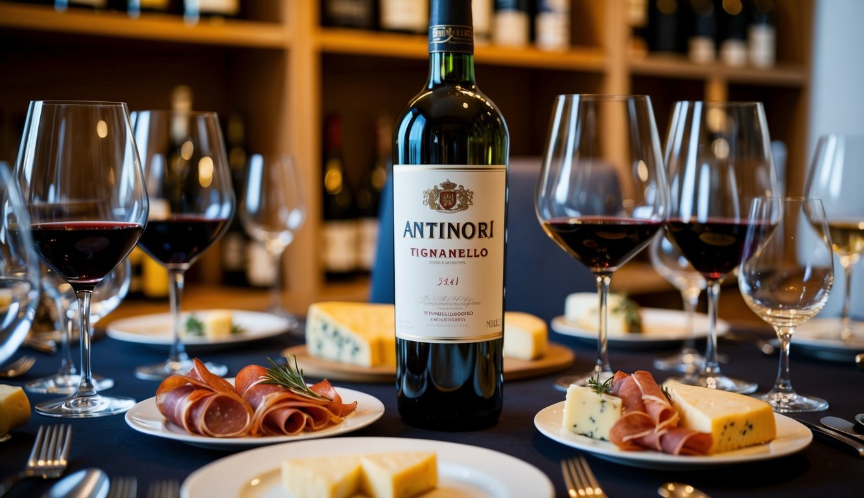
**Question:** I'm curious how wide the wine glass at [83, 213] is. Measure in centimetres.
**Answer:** 9.0 centimeters.

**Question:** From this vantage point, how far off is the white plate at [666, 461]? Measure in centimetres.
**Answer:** 89.6 centimeters.

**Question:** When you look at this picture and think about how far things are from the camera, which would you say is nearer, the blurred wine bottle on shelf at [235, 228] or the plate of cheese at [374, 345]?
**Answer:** The plate of cheese.

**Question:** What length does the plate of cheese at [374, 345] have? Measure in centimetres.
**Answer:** 26.0 centimeters.

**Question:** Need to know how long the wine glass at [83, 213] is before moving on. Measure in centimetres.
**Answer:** 24.7 centimeters.

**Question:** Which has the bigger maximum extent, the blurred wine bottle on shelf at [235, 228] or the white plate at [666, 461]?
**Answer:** The blurred wine bottle on shelf.

